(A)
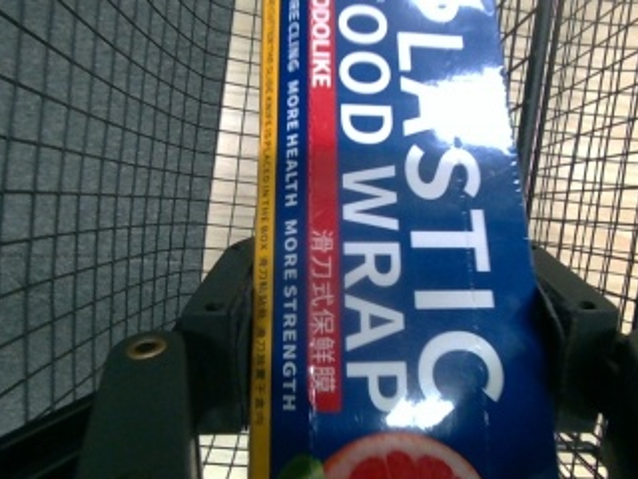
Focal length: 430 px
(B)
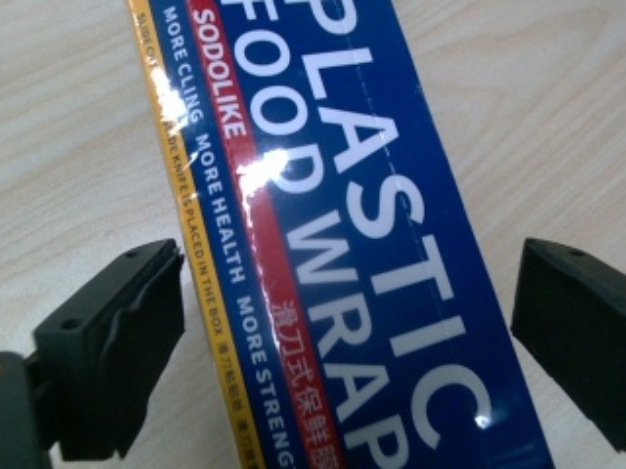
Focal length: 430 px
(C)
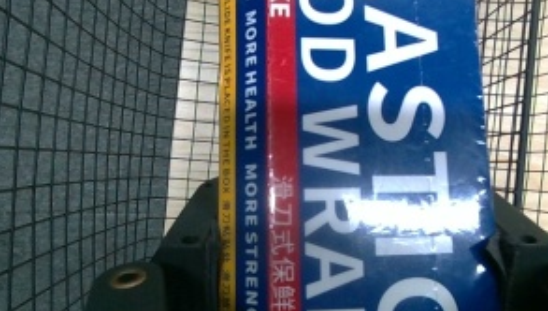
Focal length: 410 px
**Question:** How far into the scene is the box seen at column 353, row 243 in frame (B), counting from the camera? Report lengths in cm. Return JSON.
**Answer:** {"estimate_cm": 7.1}

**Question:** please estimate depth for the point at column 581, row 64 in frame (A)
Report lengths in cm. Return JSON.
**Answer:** {"estimate_cm": 27.6}

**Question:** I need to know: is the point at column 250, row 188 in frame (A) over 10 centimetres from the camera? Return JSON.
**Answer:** {"estimate": true}

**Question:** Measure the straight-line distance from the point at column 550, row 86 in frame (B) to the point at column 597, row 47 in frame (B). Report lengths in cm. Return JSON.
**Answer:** {"estimate_cm": 2.5}

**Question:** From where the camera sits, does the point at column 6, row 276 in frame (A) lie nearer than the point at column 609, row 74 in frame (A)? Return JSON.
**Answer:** {"estimate": false}

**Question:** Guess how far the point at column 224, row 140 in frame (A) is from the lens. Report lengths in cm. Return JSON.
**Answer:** {"estimate_cm": 27.7}

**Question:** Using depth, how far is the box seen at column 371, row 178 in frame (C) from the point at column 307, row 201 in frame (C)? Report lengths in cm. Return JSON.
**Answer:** {"estimate_cm": 1.2}

